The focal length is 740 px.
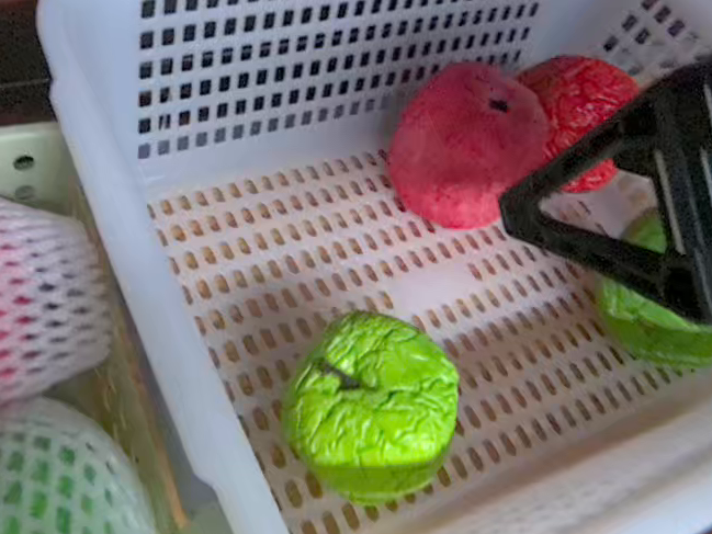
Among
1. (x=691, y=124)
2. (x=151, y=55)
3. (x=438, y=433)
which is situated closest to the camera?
(x=691, y=124)

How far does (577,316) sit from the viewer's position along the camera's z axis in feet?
1.345

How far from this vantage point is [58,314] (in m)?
0.229

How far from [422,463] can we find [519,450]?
100 mm

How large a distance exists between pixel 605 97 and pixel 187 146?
20.9cm

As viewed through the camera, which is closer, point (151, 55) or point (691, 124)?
point (691, 124)

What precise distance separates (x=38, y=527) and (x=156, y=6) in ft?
0.644

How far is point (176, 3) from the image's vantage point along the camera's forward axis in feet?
0.977

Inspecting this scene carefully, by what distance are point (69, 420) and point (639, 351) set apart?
0.273 metres

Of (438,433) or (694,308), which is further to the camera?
(438,433)

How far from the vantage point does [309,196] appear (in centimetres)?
38.7

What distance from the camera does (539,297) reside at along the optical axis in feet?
1.331

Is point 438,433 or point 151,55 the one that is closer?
point 438,433

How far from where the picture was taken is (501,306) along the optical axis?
39.5cm

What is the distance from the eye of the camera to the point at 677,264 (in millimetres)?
220

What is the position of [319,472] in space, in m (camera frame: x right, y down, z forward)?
(-0.015, 0.068, 0.270)

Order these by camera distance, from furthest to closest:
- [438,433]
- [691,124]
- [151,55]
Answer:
[151,55], [438,433], [691,124]

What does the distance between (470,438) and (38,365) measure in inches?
7.74

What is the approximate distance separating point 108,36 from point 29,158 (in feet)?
0.192

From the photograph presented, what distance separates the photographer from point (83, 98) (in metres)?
0.235

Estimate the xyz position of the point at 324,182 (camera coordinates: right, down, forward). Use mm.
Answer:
(-19, -42, 392)

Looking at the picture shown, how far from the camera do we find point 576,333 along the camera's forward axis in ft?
1.325

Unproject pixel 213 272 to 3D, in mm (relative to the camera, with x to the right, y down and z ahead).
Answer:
(-68, 3, 340)
